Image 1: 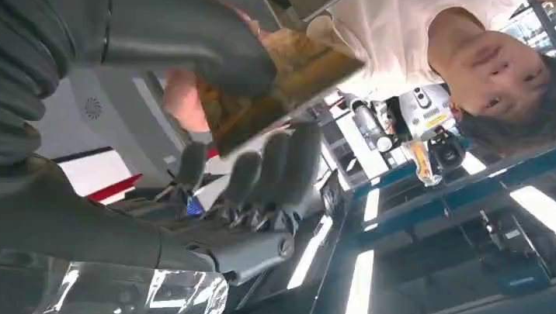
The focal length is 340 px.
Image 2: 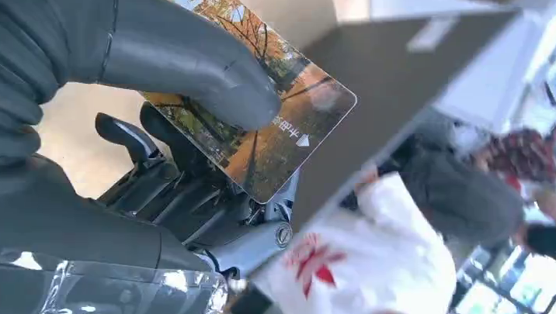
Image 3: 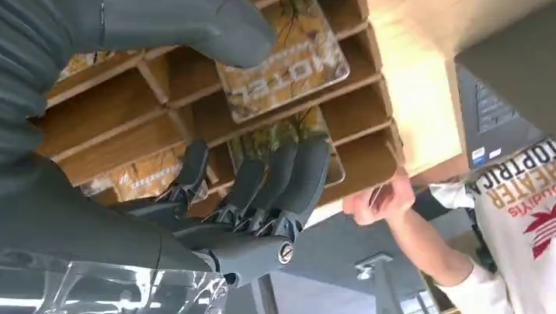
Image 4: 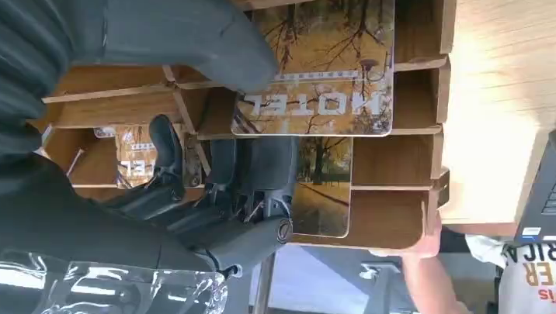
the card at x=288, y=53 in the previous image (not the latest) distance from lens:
0.5 ft.
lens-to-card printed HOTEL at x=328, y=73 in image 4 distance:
0.4 ft.
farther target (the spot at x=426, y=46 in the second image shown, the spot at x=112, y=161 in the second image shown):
The spot at x=112, y=161 in the second image shown.
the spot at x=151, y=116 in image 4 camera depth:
0.5 ft.
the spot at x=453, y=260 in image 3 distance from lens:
2.0 ft.
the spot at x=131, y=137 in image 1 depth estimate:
4.4 ft.
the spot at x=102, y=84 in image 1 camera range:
4.4 ft.
